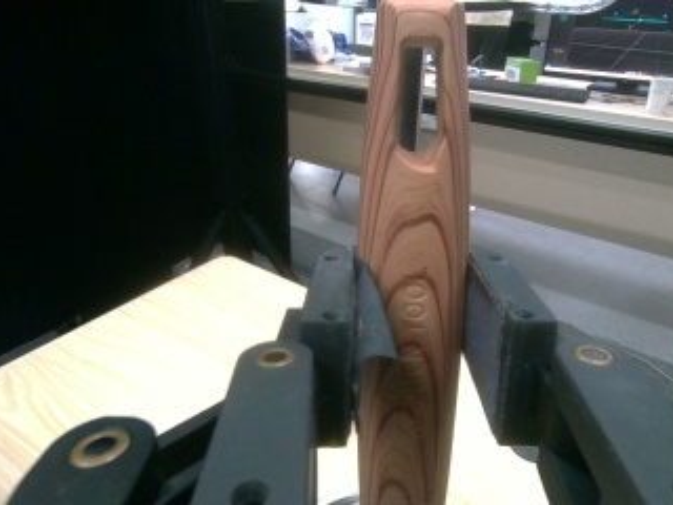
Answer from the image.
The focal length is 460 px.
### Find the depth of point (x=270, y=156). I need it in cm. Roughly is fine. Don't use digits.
One hundred fifty-six centimetres.

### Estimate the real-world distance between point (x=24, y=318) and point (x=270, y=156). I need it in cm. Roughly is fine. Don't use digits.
Eighty-three centimetres.

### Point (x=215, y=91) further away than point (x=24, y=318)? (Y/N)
Y.

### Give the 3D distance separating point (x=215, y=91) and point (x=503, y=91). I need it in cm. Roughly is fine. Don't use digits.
Ninety-six centimetres.

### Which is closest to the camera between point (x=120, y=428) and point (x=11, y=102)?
Point (x=120, y=428).

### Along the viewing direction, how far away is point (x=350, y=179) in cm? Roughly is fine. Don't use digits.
Two hundred eighty centimetres.

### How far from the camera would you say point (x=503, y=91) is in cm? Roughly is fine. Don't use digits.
One hundred fifty-six centimetres.

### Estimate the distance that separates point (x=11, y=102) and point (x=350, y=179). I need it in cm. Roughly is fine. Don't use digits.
One hundred ninety-nine centimetres.

